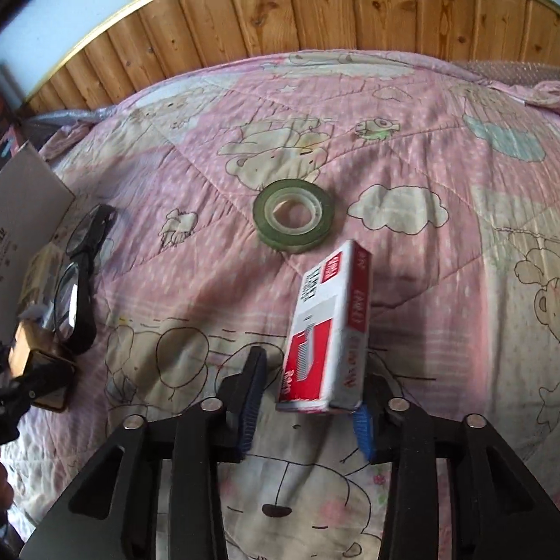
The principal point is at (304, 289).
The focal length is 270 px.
Relative to the camera, what is the 3D location of the green tape roll? Give three values in cm along the axes x right, y down, z forward.
(-1.1, -2.7, 15.1)
